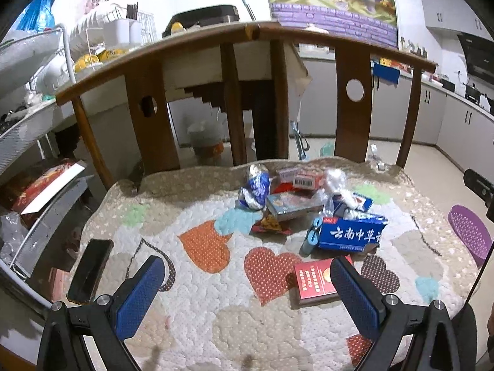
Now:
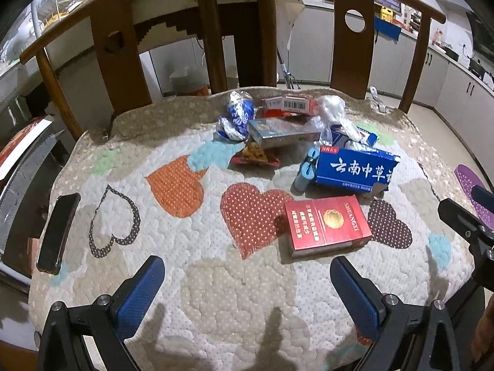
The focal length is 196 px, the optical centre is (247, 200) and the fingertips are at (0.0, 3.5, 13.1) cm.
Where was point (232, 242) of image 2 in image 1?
[254, 294]
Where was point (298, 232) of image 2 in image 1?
[304, 286]
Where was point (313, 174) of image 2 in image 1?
[316, 240]
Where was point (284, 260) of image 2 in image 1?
[293, 306]
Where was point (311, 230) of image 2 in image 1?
[314, 284]
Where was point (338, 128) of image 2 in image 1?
[339, 197]
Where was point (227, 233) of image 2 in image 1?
[249, 287]
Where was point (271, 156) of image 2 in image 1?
[284, 226]
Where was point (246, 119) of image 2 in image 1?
[263, 190]
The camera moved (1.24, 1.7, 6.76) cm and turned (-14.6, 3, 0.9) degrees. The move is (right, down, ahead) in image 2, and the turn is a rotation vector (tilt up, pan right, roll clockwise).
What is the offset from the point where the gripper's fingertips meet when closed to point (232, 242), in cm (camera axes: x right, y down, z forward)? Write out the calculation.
Same point in image 1: (254, 294)
Lens distortion: small
Without the rotation = (254, 294) rotated by (14.6, -3, -0.9) degrees = (245, 238)
Disparity in x = 245 - 232 = 13 px
Pixels from centre = 245 - 247 = -2 px
Depth = (focal length · move right - pixels from centre · move ahead) / disparity = (196 · 1.24 - (-2) · 6.76) / 13 = (243.04 - (-13.52)) / 13 = 256.56 / 13 = 19.7 cm
Right of the camera ≈ -1.5 cm
Down from the camera ≈ 4.4 cm
Offset = (right, down, depth) - fingertips = (-1.5, 4.4, 19.7) - (0.0, 3.5, 13.1) = (-1.5, 0.9, 6.6) cm
Would closing now pinch that exact spot? no
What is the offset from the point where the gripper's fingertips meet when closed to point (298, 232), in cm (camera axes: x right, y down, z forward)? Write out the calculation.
Same point in image 1: (304, 286)
Lens distortion: too large to triangulate
Depth by eye ≈ 17.9 cm
Right of the camera ≈ 4.8 cm
Down from the camera ≈ 3.0 cm
Offset = (right, down, depth) - fingertips = (4.8, 3.0, 17.9) - (0.0, 3.5, 13.1) = (4.8, -0.5, 4.8) cm
Would closing now pinch that exact spot? no
